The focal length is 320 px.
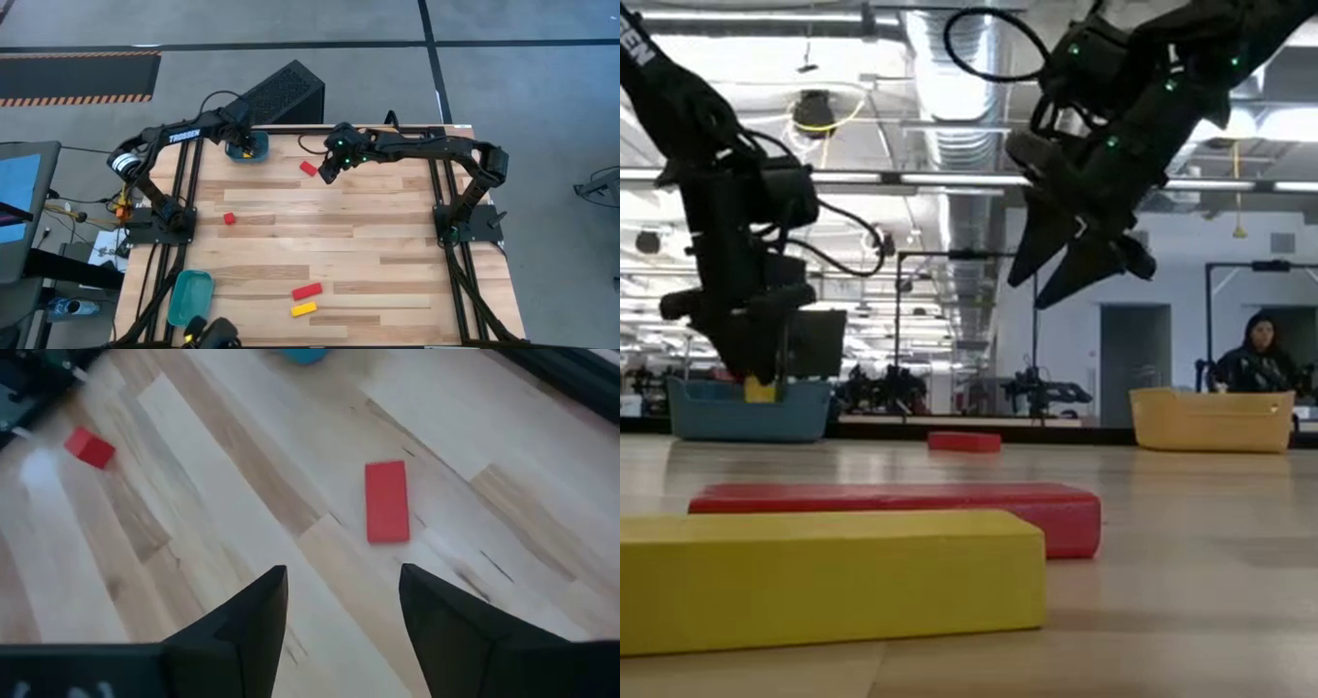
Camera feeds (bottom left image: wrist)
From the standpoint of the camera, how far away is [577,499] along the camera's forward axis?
20.6 cm

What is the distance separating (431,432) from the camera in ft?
0.815

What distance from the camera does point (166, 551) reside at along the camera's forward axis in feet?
0.965

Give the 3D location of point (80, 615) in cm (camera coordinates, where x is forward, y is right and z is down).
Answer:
(30.7, -23.2, 8.9)

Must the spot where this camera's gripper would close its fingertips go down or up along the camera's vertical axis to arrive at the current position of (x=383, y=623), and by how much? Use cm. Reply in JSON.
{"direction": "down", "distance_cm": 5.1}

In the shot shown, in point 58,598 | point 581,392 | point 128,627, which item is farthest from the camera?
point 58,598

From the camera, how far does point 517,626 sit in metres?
0.063

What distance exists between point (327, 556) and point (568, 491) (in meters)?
0.173

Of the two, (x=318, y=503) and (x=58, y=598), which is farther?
(x=58, y=598)

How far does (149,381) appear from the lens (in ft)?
1.193

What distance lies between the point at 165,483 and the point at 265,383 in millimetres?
143

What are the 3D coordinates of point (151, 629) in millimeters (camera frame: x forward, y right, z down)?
(278, -146, 93)

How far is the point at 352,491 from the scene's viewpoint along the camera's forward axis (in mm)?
255

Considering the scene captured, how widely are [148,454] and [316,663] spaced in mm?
274

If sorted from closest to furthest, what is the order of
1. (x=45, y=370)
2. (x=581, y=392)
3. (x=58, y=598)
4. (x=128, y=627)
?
(x=581, y=392) < (x=128, y=627) < (x=58, y=598) < (x=45, y=370)

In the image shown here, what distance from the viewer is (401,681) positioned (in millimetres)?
210

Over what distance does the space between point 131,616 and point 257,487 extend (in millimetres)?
168

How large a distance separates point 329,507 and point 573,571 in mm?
170

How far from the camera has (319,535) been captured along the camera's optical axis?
254 millimetres

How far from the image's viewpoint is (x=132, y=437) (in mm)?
348

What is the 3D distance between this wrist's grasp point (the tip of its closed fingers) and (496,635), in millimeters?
55

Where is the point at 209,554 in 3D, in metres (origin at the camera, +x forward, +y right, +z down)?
(0.280, -0.094, 0.026)

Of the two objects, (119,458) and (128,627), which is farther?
(119,458)

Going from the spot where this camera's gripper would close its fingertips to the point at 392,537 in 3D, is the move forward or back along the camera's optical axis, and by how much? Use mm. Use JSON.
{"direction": "forward", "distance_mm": 114}

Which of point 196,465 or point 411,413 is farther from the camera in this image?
point 196,465

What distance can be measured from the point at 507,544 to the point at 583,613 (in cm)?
5.7

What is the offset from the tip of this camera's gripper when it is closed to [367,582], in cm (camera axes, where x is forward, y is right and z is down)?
(12.4, 3.0, 2.4)
